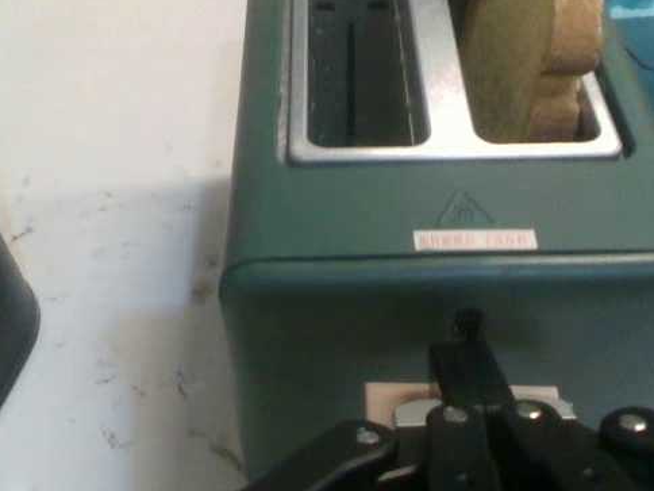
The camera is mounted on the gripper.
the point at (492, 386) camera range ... 15.7 centimetres
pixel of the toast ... (530, 38)
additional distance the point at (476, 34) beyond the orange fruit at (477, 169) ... not in frame
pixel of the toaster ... (449, 267)
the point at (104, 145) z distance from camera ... 49.0 centimetres
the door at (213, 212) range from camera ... door not visible
